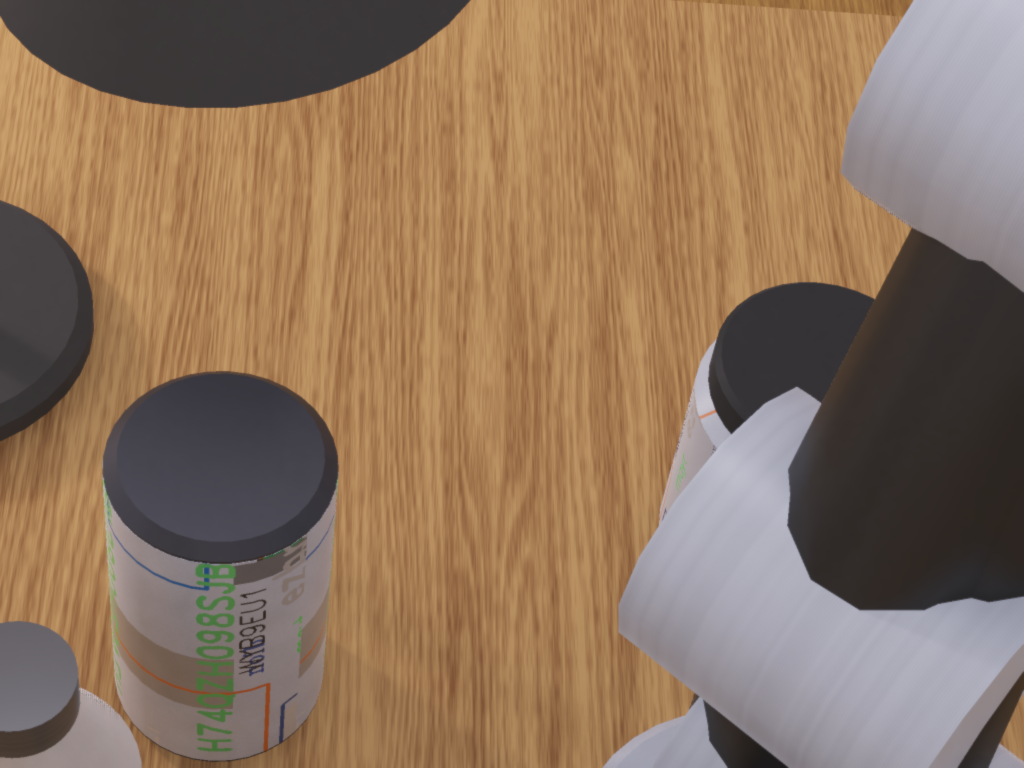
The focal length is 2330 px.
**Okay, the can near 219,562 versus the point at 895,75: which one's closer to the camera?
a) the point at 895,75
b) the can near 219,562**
a) the point at 895,75

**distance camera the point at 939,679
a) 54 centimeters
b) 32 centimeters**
a) 54 centimeters

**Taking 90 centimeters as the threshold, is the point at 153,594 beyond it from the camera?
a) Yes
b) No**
b) No

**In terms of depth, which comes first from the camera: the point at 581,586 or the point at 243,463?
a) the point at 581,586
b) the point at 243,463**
b) the point at 243,463

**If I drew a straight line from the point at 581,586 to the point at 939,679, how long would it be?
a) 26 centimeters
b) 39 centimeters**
a) 26 centimeters

